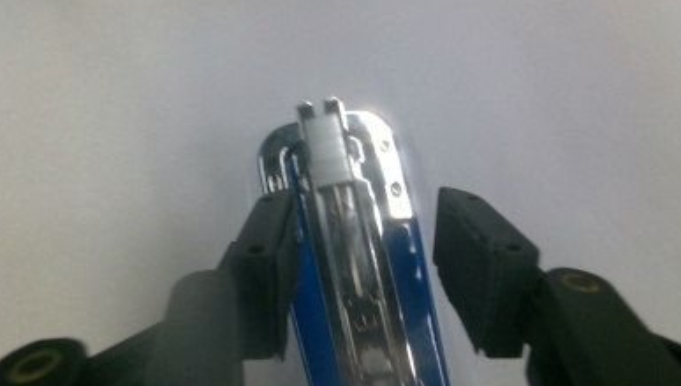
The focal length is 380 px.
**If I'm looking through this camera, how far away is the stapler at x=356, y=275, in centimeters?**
12.6 cm from the camera.

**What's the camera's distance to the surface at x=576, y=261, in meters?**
Maybe 0.153 m.

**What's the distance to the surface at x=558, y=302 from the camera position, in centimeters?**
Depth: 6.2 cm.

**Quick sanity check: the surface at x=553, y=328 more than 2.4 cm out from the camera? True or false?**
True.

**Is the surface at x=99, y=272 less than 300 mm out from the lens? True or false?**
True.

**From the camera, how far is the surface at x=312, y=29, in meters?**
I'd say 0.173 m.

